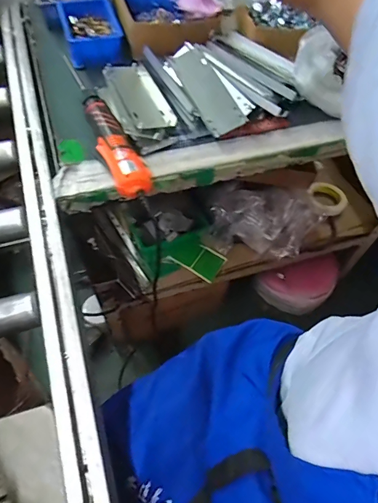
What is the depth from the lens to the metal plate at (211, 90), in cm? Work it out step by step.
Edges: (171, 57), (239, 127)
Physical size across the view ≈ 16.3 cm
Apparent size = √((239 − 171)² + (127 − 57)²) = 98 px
Focal length ≈ 370 px
Depth = focal length × physical size ÷ apparent size = 370 × 16.3 ÷ 98 = 61.5 cm
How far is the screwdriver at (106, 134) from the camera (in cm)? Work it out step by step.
Edges: (63, 55), (136, 197)
Physical size across the view ≈ 24.9 cm
Apparent size = √((136 − 63)² + (197 − 55)²) = 160 px
Depth = focal length × physical size ÷ apparent size = 370 × 24.9 ÷ 160 = 57.6 cm
